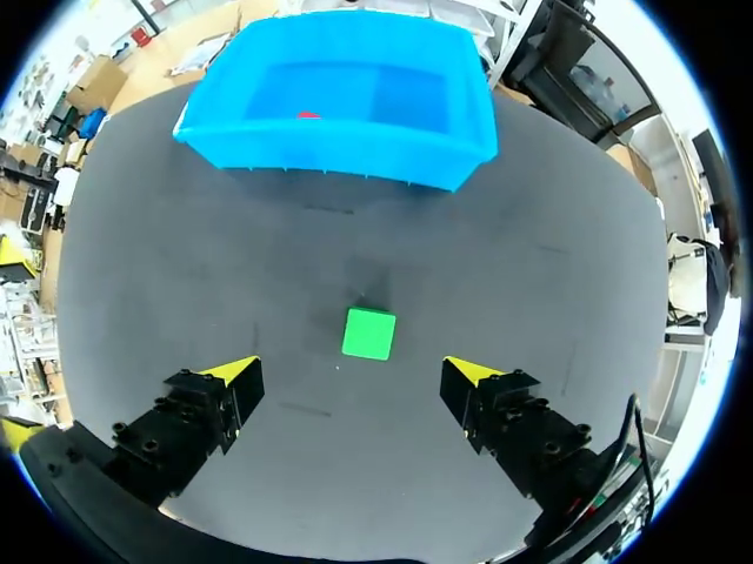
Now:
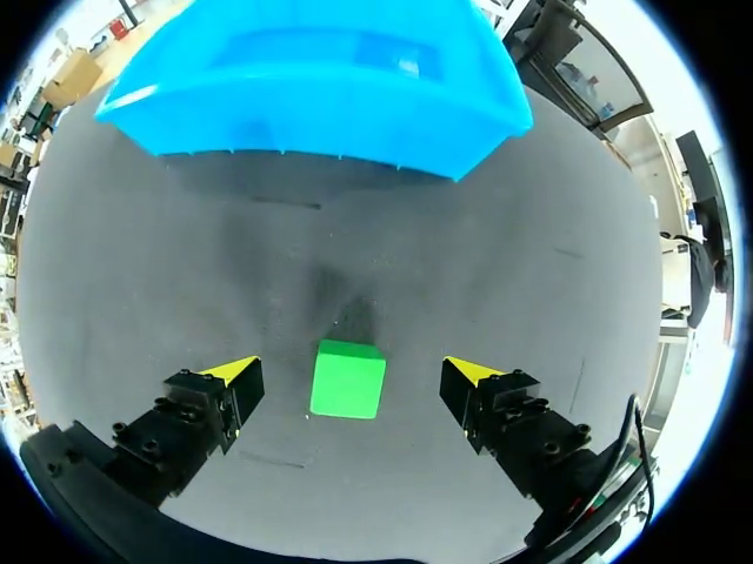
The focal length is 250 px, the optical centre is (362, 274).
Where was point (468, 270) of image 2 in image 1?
[461, 261]
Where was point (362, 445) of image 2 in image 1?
[376, 395]
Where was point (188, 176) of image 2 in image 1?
[248, 186]
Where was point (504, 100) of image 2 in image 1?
[478, 136]
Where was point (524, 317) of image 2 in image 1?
[509, 300]
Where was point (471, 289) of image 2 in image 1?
[463, 275]
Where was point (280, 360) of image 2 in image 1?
[319, 322]
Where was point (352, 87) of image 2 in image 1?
[372, 135]
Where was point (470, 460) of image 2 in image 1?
hidden
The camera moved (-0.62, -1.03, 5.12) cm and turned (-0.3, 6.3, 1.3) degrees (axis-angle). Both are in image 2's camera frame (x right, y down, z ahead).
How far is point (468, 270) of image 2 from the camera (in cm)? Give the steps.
Same point in image 1: (461, 261)
Lens distortion: too large to triangulate
Depth ≈ 13.2 cm
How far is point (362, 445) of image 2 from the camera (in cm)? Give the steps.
Same point in image 1: (376, 395)
Lens distortion: too large to triangulate
Depth ≈ 12.0 cm
